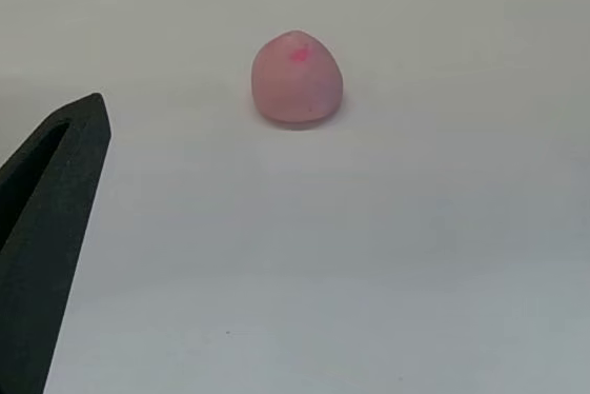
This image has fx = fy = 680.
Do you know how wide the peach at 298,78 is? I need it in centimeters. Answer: 5.6 cm
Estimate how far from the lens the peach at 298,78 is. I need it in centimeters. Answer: 40.3 cm
